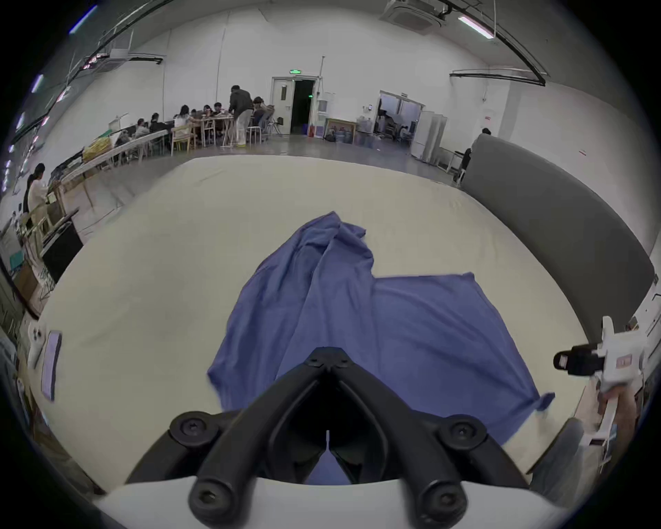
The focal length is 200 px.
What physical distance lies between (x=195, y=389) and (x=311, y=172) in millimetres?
875

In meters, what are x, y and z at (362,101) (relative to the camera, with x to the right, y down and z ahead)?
(1.049, -5.453, 4.952)

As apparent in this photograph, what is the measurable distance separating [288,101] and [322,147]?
2.645 metres

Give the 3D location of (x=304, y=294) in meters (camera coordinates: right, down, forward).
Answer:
(-0.044, 0.048, 0.317)

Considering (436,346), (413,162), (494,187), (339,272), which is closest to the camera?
(436,346)

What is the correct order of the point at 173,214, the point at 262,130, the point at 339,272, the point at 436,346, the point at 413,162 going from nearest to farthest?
the point at 436,346, the point at 339,272, the point at 173,214, the point at 262,130, the point at 413,162

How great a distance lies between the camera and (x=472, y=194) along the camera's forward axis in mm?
1123

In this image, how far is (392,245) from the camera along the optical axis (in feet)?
1.550

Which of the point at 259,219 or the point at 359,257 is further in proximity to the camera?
the point at 259,219

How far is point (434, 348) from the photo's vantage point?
0.271 m

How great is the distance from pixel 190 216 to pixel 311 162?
0.740 meters

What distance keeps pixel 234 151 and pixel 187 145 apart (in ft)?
4.977

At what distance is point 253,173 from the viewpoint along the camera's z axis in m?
0.749

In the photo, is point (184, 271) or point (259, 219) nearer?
point (184, 271)

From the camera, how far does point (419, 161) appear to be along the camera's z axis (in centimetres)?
564.5

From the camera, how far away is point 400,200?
0.719 meters

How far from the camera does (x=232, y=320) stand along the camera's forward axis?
26.1 cm

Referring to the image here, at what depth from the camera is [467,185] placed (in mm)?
1162

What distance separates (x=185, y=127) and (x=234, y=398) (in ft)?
17.838

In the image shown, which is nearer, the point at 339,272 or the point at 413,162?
the point at 339,272

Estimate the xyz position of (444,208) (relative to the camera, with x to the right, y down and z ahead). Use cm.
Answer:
(51.4, -25.6, 76.7)

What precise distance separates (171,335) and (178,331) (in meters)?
0.014

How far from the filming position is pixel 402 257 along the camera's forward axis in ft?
1.441
